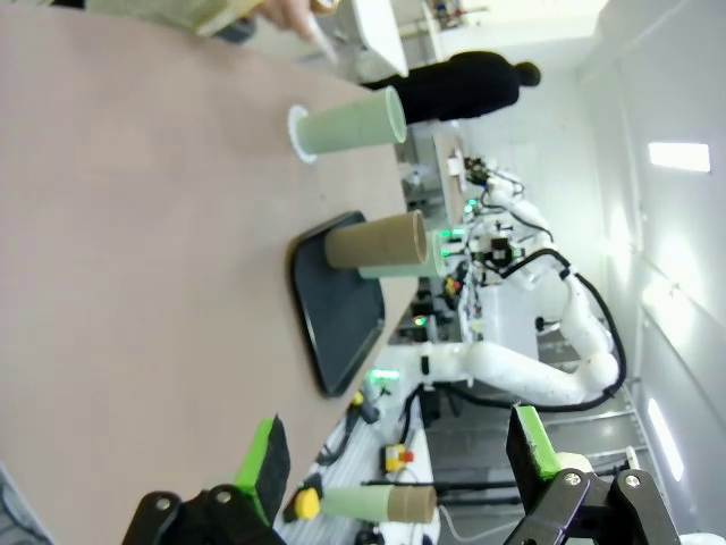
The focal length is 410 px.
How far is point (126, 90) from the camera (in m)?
0.316
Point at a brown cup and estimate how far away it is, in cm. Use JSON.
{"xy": [389, 241], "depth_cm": 63.4}
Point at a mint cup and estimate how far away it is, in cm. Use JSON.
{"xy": [374, 119], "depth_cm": 58.0}
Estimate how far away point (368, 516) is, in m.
0.807
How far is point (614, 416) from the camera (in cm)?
393.8
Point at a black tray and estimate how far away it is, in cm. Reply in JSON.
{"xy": [342, 309], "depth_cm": 72.7}
